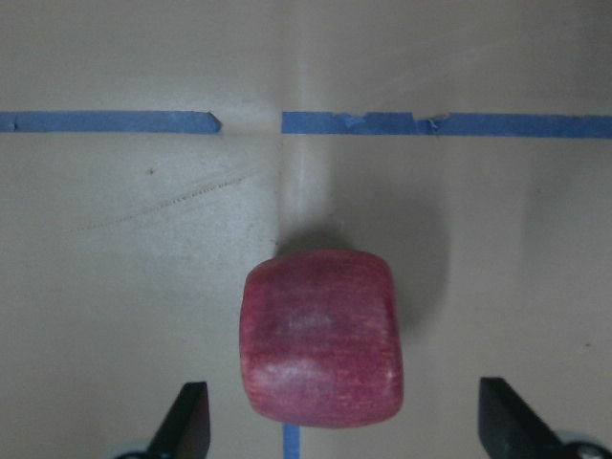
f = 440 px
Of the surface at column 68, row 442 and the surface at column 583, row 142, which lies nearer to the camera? Should be the surface at column 583, row 142.
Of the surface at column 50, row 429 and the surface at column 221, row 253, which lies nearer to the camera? Should be the surface at column 221, row 253.
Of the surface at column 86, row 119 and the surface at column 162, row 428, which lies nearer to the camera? Should be the surface at column 162, row 428.
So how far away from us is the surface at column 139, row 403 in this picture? Roughly 10.4 inches.
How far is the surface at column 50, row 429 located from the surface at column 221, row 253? About 6.7 inches apart.
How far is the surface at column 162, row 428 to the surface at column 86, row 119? Roughly 6.2 inches.
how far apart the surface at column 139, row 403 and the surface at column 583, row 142 About 10.7 inches, straight-line.
